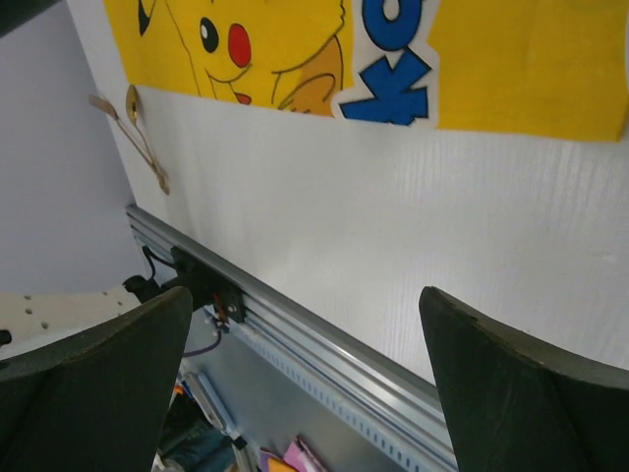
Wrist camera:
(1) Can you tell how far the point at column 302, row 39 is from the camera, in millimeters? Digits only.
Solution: 279
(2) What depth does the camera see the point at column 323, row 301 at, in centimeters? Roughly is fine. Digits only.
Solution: 41
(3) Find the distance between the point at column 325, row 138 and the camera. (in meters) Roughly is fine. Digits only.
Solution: 0.31
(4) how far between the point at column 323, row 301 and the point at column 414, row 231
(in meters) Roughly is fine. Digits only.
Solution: 0.16
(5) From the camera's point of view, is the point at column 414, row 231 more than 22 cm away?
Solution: yep
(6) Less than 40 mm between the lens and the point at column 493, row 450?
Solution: nope
